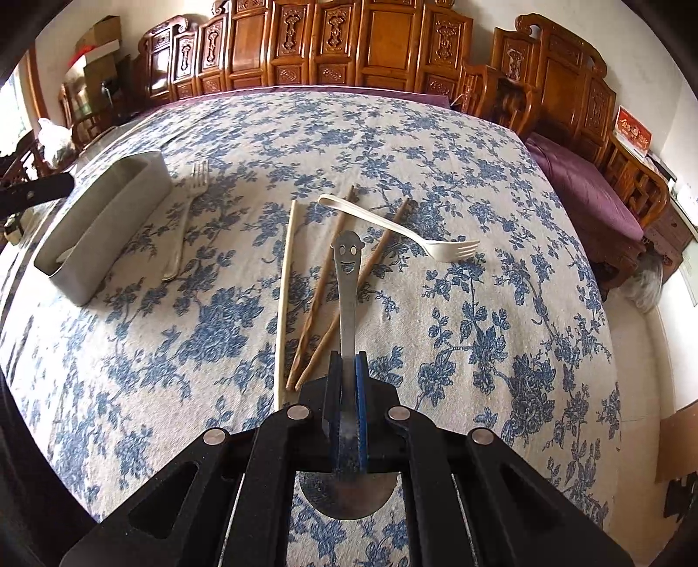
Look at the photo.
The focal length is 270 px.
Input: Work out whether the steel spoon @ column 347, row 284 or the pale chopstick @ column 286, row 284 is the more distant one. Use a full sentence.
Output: Seen from the camera, of the steel spoon @ column 347, row 284 and the pale chopstick @ column 286, row 284 the further one is the pale chopstick.
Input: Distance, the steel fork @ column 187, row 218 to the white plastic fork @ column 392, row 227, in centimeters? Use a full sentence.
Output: The distance from the steel fork @ column 187, row 218 to the white plastic fork @ column 392, row 227 is 21.2 cm.
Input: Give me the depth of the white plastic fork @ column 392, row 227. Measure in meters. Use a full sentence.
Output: The depth of the white plastic fork @ column 392, row 227 is 0.219 m.
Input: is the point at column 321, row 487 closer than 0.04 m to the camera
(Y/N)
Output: N
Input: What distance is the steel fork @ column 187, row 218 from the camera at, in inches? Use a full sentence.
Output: The distance between the lens and the steel fork @ column 187, row 218 is 9.6 in.
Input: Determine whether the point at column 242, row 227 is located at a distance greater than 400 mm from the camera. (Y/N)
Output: N
